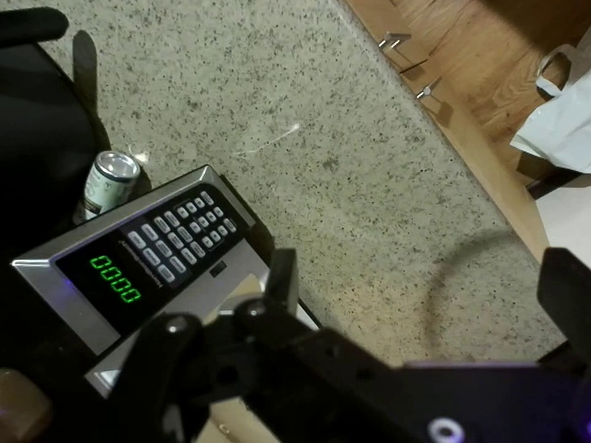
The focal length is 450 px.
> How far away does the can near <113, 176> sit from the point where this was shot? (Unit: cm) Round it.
About 54 cm.
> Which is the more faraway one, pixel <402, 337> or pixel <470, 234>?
Pixel <402, 337>.
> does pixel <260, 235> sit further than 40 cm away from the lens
Yes.
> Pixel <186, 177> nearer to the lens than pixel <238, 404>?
Yes.
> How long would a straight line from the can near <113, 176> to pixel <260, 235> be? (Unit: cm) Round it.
About 18 cm.
